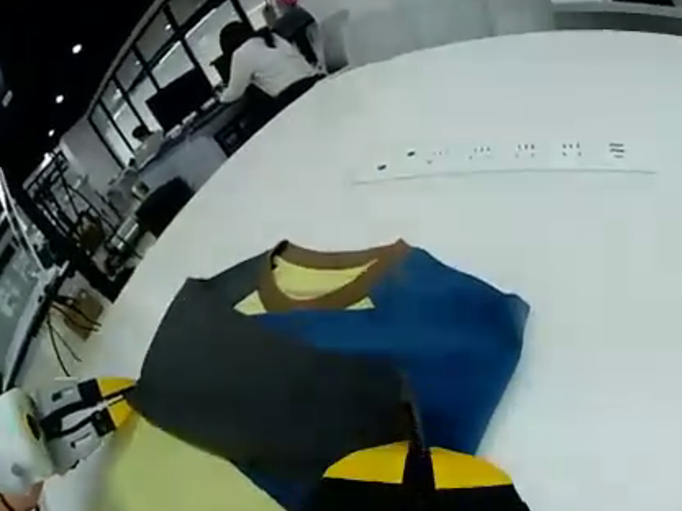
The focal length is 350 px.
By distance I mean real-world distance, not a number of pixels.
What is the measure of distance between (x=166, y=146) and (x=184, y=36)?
220.4cm

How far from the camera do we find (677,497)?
0.198 ft

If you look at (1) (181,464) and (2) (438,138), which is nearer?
(1) (181,464)

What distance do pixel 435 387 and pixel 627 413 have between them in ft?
0.308

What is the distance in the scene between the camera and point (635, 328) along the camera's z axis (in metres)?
0.123

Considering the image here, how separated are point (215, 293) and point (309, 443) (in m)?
0.204

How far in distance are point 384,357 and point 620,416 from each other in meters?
0.125

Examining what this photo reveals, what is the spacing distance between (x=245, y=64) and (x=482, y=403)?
2069mm

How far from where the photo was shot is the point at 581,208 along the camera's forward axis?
7.57 inches

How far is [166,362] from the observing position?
283 millimetres

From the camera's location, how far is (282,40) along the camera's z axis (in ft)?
5.894

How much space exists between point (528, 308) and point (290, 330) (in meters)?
0.156

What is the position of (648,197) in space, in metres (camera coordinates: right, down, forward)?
(0.209, -0.048, 0.168)

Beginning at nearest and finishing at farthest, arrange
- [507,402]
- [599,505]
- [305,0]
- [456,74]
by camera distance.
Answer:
1. [599,505]
2. [507,402]
3. [456,74]
4. [305,0]

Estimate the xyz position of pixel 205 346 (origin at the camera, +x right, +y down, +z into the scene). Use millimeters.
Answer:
(-117, 73, 271)

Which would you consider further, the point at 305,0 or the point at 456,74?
the point at 305,0

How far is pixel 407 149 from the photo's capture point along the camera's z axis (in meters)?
0.359

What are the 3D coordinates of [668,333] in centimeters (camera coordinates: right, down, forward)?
(15.8, 3.5, 11.0)

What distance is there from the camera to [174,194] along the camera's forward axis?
228.1cm

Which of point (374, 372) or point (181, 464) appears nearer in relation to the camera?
point (374, 372)

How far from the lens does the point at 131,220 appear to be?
3848mm

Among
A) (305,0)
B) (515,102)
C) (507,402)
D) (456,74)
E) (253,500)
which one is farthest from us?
(305,0)

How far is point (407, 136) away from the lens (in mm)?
385
